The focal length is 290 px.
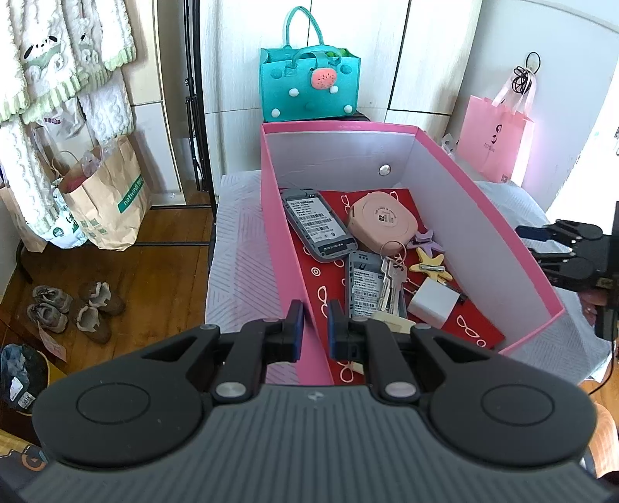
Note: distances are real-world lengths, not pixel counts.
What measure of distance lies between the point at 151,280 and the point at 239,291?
0.948 meters

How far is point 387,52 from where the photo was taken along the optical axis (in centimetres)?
87.7

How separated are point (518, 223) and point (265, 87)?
69.7 centimetres

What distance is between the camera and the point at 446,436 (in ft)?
0.139

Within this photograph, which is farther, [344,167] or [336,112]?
[336,112]

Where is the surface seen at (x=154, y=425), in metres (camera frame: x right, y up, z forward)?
(-0.032, -0.038, 0.043)

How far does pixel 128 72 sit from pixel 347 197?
3.237ft

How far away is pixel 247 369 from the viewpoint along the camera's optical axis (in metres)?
0.067

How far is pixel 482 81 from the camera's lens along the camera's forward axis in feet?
3.033

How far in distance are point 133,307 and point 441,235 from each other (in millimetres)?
1069

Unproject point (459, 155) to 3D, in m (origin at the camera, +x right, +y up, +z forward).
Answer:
(0.631, 0.363, 1.099)

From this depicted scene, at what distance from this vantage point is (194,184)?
1313 mm

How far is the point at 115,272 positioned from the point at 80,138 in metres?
0.604

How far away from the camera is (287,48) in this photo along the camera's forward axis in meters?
0.773

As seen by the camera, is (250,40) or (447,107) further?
(447,107)

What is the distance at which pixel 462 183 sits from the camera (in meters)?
0.285

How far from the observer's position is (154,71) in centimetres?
80.2

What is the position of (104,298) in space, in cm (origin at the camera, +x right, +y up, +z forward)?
(-78.4, -22.0, 86.6)

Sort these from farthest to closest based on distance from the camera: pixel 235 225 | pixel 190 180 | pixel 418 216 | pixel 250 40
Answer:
pixel 190 180 → pixel 250 40 → pixel 418 216 → pixel 235 225

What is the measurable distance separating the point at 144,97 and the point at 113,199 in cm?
41.3

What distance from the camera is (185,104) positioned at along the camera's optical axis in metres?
1.062

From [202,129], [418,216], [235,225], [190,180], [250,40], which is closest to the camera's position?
[235,225]
